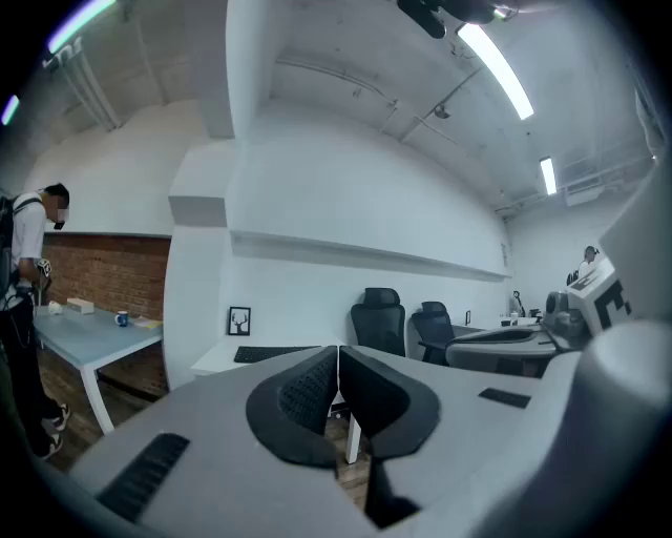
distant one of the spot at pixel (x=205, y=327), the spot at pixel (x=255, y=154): The spot at pixel (x=255, y=154)
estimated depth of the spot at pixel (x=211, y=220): 0.840 meters
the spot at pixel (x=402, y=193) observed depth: 1.562 meters
